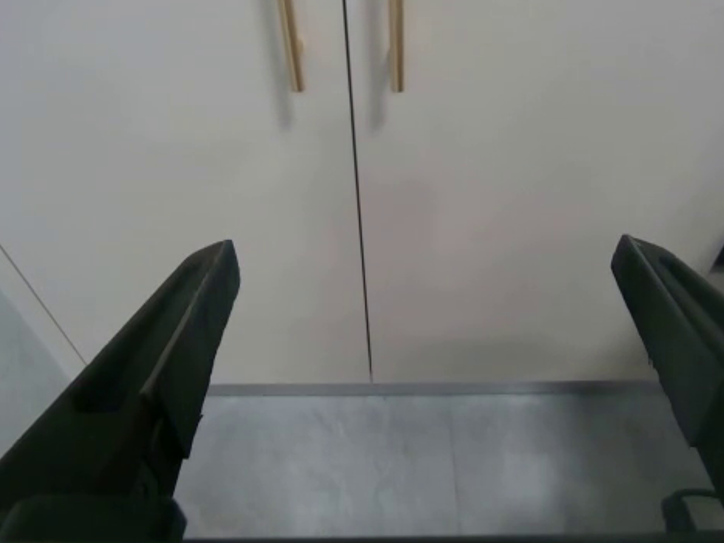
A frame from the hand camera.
Q: Could you estimate how far the surface at column 475, row 373 is from the camera (cm)? Reply in plain English.
A: The distance between the lens and the surface at column 475, row 373 is 73.5cm.
Q: Along the optical axis, what's the offset from the surface at column 62, row 45 to the surface at column 529, row 259 (cm)? Reply in plain English.
A: Behind the surface at column 62, row 45, at a greater camera distance, sits the surface at column 529, row 259, by 15.0cm.
Q: I'm trying to figure out if the surface at column 104, row 144 or the surface at column 467, row 446 is closer to the camera. Which? Reply in plain English.
A: Comparing the surface at column 104, row 144 and the surface at column 467, row 446, the smaller distance from the camera belongs to the surface at column 104, row 144.
Q: Find the depth of the surface at column 385, row 256. Answer in cm. Reply in plain English.
A: In camera coordinates, the surface at column 385, row 256 has a depth of 58.1cm.
Q: How far does the camera sit from the surface at column 379, row 129 (cm)? Reply in plain English.
A: The surface at column 379, row 129 sits 47.0cm from the camera.
Q: Length of the straight line joining the surface at column 475, row 373 and the surface at column 385, row 256 (cm)? Reply in plain English.
A: A straight line from the surface at column 475, row 373 to the surface at column 385, row 256 would be 26.7cm long.
